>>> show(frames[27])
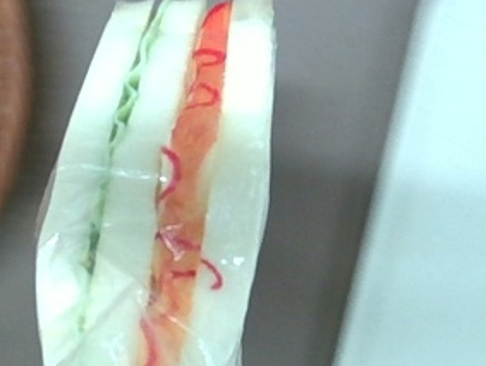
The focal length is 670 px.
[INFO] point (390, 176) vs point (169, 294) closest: point (169, 294)
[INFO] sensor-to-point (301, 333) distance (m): 0.368
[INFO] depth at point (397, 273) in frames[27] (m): 0.358
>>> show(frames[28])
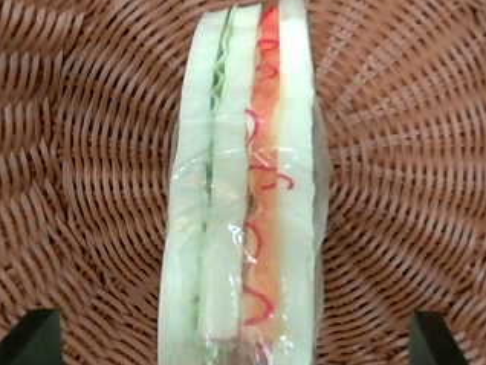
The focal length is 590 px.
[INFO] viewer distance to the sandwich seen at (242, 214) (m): 0.186
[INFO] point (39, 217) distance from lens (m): 0.293
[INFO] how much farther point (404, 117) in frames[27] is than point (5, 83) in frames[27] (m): 0.057
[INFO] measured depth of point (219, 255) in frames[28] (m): 0.183
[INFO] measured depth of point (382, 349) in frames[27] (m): 0.367
